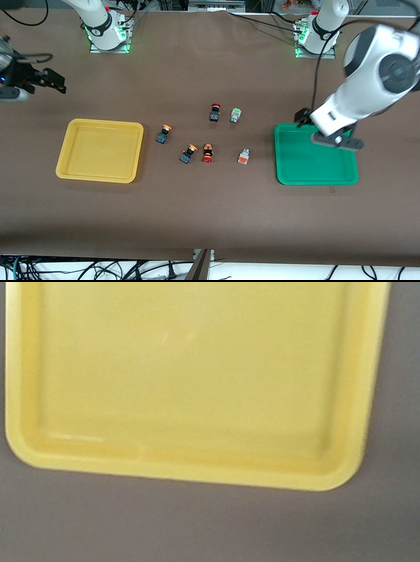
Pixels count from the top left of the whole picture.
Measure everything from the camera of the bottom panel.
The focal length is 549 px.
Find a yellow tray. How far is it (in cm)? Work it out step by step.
Location: (197, 466)
Opposite edges: (5, 316), (380, 342)
Size in pixels = √((380 - 5)² + (342 - 316)²) = 376 px
True size ≈ 33.1 cm
Distance from the camera = focal length × true size / size in pixels = 549 × 33.1 / 376 = 48.3 cm
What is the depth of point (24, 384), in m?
0.504
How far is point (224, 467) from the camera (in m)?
0.513
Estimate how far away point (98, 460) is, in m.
0.517
